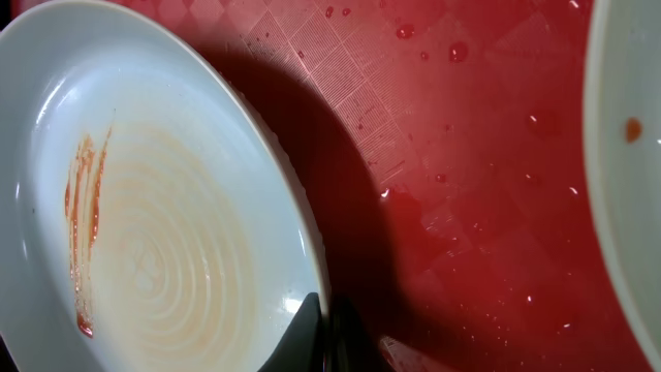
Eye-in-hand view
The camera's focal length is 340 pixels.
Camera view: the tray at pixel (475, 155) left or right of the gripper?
right
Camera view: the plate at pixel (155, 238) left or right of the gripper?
left
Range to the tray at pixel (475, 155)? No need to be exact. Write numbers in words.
eight centimetres
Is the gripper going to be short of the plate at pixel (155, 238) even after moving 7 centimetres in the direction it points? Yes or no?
no
